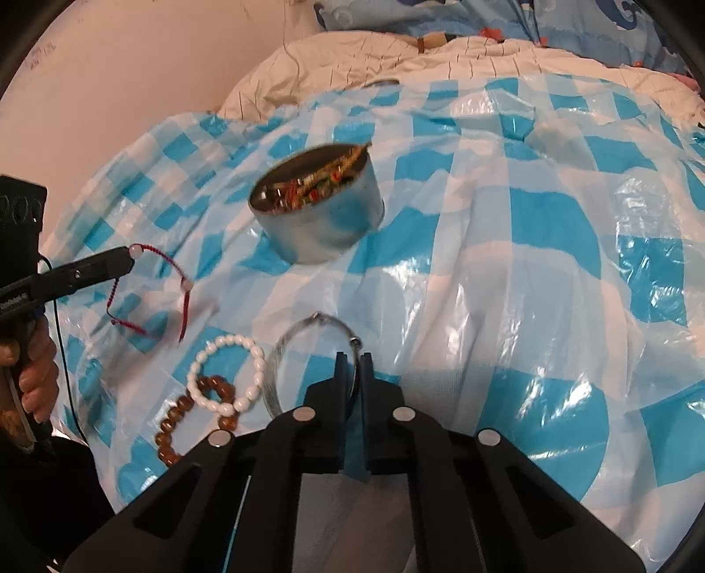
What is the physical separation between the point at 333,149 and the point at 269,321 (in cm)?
15.0

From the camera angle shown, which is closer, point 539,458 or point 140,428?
point 539,458

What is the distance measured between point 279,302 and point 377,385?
0.338ft

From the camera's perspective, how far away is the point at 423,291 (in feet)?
0.437

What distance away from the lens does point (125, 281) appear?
0.951 ft

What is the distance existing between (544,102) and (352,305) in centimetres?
38.6

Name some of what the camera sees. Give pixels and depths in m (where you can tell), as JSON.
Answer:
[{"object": "round metal tin", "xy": [320, 207], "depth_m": 0.158}, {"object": "red cord bracelet", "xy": [172, 291]}, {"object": "blue-and-white checked plastic sheet", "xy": [507, 273], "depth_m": 0.091}, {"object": "thin silver wire bangle", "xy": [304, 344]}, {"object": "brown bead bracelet", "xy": [194, 414]}, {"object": "white bead bracelet", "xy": [229, 375]}]

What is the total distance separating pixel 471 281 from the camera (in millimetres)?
105

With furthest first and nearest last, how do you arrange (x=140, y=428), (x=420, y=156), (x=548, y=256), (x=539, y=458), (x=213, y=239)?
(x=213, y=239), (x=420, y=156), (x=140, y=428), (x=548, y=256), (x=539, y=458)

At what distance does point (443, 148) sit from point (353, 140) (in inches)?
5.16

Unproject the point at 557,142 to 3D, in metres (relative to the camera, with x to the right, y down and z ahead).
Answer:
(0.178, -0.135, 0.157)

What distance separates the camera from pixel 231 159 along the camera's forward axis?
475 mm

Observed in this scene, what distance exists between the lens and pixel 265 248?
0.739 ft

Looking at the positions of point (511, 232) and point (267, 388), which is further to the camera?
point (267, 388)

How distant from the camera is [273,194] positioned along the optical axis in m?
0.204

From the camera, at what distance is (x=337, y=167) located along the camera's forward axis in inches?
7.89

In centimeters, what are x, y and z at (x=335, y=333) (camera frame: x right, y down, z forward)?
(-1.0, 2.0, 14.3)

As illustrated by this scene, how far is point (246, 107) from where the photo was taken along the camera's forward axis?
565 millimetres
